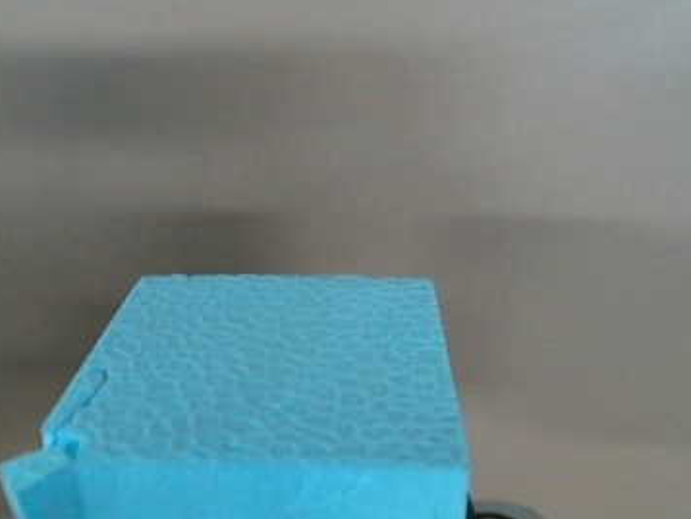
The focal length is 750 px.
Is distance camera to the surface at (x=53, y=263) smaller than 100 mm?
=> No
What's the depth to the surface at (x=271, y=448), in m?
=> 0.099 m
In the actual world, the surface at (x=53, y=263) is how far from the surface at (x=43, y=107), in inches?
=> 2.2 in
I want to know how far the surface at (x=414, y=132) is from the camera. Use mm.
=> 235 mm
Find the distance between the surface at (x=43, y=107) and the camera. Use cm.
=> 24.5 cm
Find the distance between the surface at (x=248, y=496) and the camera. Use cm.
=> 9.8 cm
